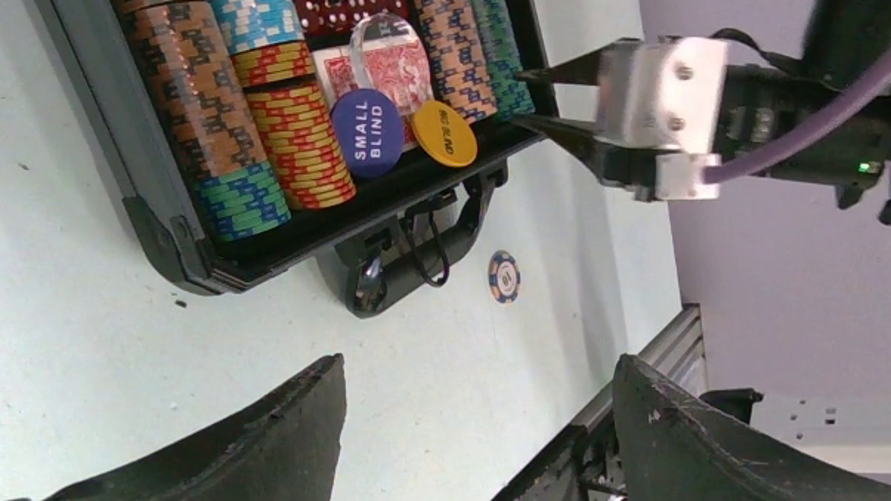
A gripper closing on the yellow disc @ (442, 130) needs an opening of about 4.4 centimeters.
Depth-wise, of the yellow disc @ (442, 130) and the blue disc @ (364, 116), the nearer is the blue disc.
